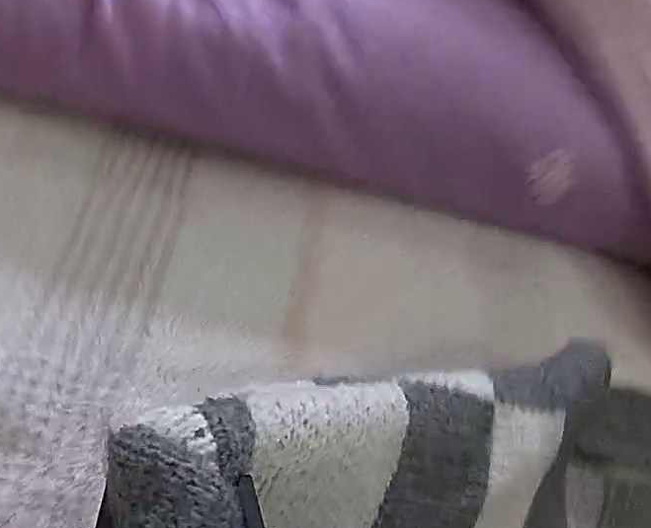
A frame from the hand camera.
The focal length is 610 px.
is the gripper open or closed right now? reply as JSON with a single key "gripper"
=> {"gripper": "open"}
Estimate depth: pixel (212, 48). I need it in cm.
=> around 28.8 centimeters
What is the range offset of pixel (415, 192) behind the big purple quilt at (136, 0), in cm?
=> around 5.1 centimeters
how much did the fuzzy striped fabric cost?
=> can't tell from a photo
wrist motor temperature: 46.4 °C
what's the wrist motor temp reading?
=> 46.4 °C
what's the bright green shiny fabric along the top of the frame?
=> The shiny fabric along the top is purple, not green.
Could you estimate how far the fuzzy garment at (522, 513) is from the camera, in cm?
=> around 21.4 centimeters
